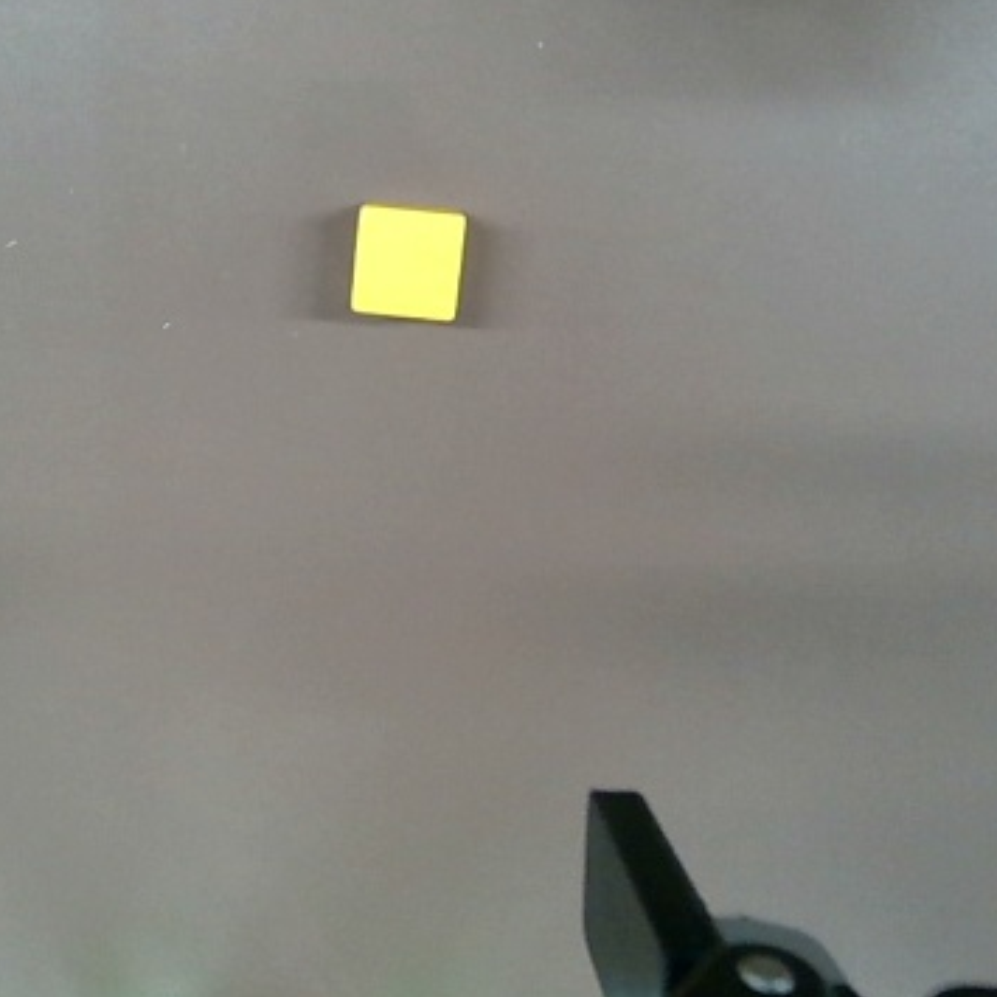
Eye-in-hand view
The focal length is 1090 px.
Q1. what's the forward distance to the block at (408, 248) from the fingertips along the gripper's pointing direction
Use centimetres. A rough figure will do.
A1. The block at (408, 248) lies ahead of the gripper tips, along the gripper axis, by 36 centimetres.

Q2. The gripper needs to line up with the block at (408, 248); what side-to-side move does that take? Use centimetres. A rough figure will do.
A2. In the left-right direction, the block at (408, 248) is displaced from the claw by 4 centimetres right.

